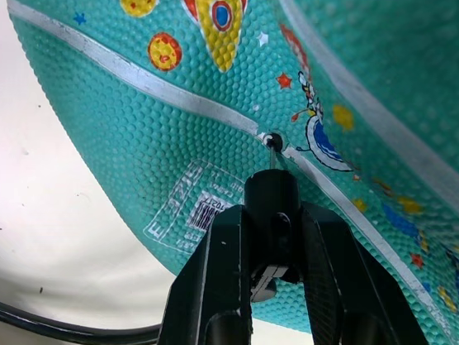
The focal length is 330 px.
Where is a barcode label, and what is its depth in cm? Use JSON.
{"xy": [208, 206], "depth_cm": 11.0}
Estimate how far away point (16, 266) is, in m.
0.169
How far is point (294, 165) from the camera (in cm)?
11.0
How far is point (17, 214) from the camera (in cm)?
16.9
